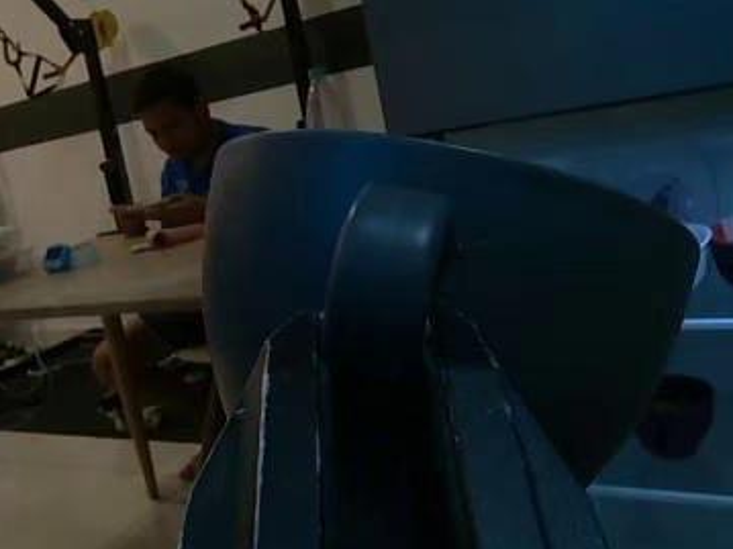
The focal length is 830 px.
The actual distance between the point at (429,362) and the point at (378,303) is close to 0.009 metres.
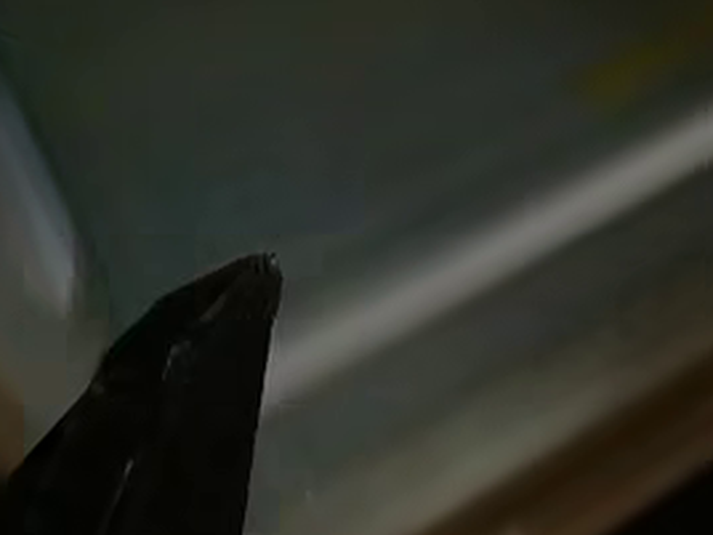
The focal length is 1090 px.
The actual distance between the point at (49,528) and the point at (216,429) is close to 0.019 metres.
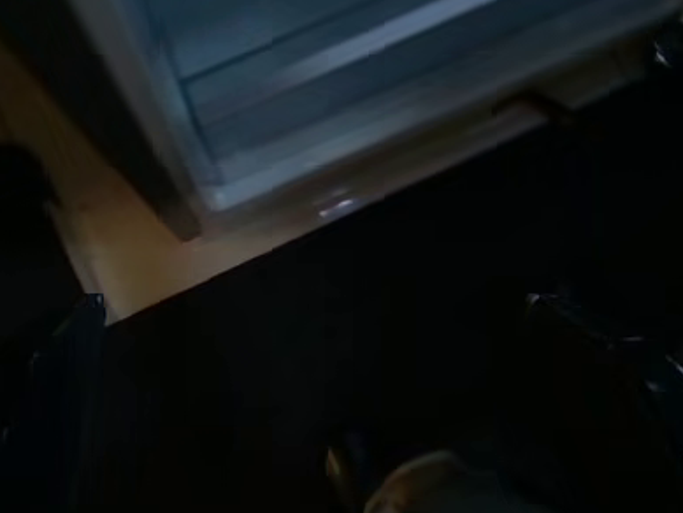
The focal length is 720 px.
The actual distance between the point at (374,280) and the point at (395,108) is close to 0.158 metres.
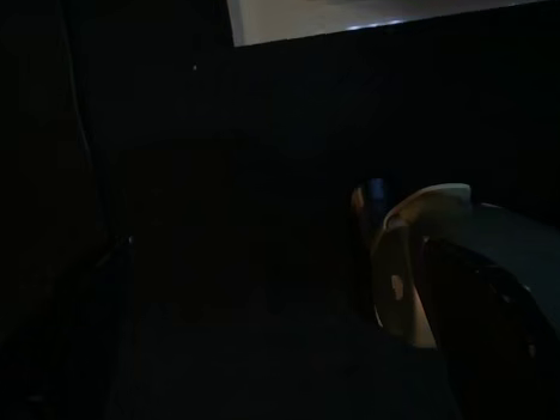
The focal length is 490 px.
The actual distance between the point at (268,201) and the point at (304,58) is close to 0.172 metres.
